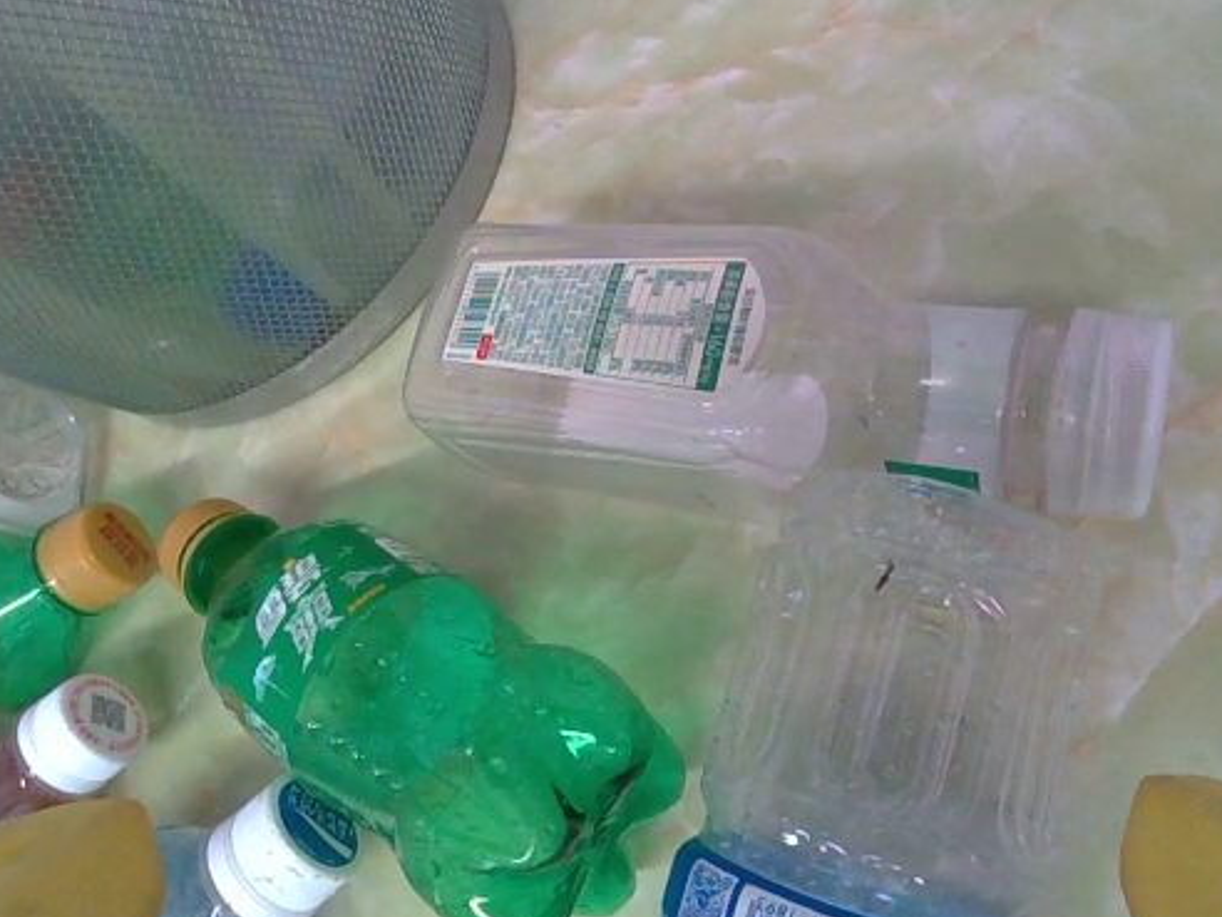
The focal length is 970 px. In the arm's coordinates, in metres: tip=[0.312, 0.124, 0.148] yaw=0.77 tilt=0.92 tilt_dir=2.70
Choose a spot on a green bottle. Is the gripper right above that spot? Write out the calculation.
Green bottle: pixel (440, 731)
Where the gripper would land: (840, 847)
Gap right in the image: about -0.079 m
Gap up in the image: about 0.025 m
Image right, in the arm's axes = (cos(yaw), sin(yaw)) = (cos(0.77), sin(0.77)) = (0.718, 0.696)
Image up, in the arm's axes = (-sin(yaw), cos(yaw)) = (-0.696, 0.718)
Move = gap right * image right + gap up * image up = -0.079 * (0.718, 0.696) + 0.025 * (-0.696, 0.718) = (-0.074, -0.037) m
New position = tip + move = (0.312, 0.124) + (-0.074, -0.037) = (0.238, 0.087) m
Length of the move = sqrt((-0.074)^2 + (-0.037)^2) = 0.083 m
Lined up (within 0.02 m)? 0.083 >= 0.02, so no
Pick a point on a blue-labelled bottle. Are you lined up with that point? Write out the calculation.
Blue-labelled bottle: pixel (875, 806)
Where the gripper would land: (840, 847)
Gap right in the image: about 0.006 m
Gap up in the image: about 0.006 m
Image right, in the arm's axes = (cos(yaw), sin(yaw)) = (cos(0.77), sin(0.77)) = (0.718, 0.696)
Image up, in the arm's axes = (-sin(yaw), cos(yaw)) = (-0.696, 0.718)
Move = gap right * image right + gap up * image up = 0.006 * (0.718, 0.696) + 0.006 * (-0.696, 0.718) = (0.000, 0.008) m
New position = tip + move = (0.312, 0.124) + (0.000, 0.008) = (0.312, 0.132) m
Length of the move = sqrt(0.000^2 + 0.008^2) = 0.008 m
Lined up (within 0.02 m)? 0.008 < 0.02, so yes
